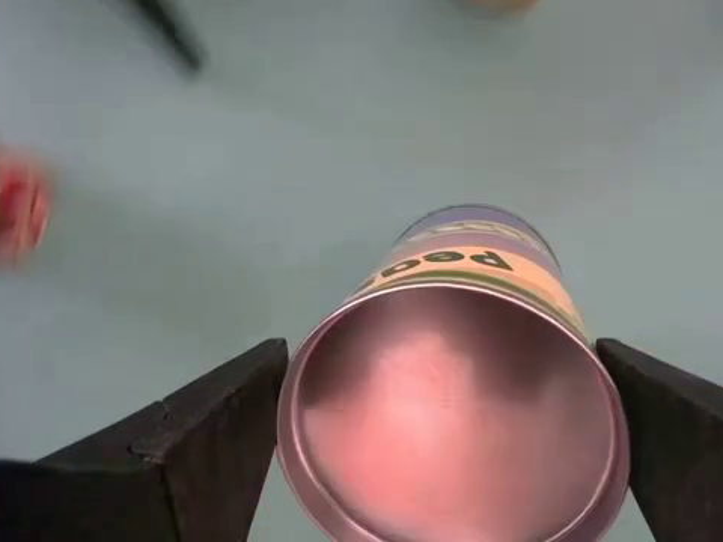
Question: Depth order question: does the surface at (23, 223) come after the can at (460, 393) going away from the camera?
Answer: yep

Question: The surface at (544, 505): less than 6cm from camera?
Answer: nope

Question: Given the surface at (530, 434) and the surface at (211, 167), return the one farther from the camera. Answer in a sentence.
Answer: The surface at (211, 167) sits farther back.

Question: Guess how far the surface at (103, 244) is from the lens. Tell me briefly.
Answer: Estimated at 27.4cm.

